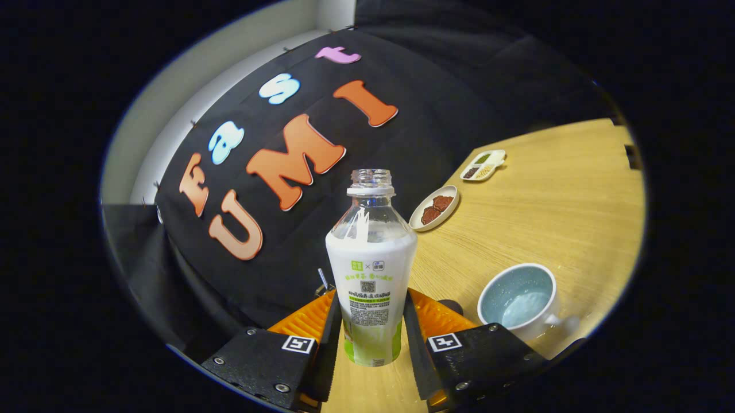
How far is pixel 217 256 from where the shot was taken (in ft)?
2.092

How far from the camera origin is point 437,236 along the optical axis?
1.384 feet

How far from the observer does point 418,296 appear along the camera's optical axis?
125mm

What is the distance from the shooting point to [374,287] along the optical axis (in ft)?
0.332

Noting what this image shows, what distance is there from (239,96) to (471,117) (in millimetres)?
1194

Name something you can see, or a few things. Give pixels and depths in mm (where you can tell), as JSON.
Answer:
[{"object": "bottle", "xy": [371, 269], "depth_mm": 98}, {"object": "desk", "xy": [551, 195]}, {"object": "small oval dish", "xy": [434, 208], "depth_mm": 513}, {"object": "cup", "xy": [518, 299], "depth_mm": 116}, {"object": "small divided tray", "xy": [483, 164], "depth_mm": 484}]

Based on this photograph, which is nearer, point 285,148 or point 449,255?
point 449,255

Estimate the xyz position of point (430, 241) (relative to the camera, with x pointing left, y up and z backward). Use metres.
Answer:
(-0.137, -0.075, -0.423)

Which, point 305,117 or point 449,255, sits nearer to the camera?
point 449,255

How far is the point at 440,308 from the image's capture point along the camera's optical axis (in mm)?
105

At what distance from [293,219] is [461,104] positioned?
964 mm

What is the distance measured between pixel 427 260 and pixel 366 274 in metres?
0.310

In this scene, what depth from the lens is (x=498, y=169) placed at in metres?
0.424

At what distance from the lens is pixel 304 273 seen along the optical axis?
0.679m

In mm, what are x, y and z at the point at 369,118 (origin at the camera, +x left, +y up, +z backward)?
(12, 430, -651)

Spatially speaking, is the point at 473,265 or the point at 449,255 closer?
the point at 473,265

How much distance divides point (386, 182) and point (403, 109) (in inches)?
29.10

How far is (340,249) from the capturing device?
0.100 metres
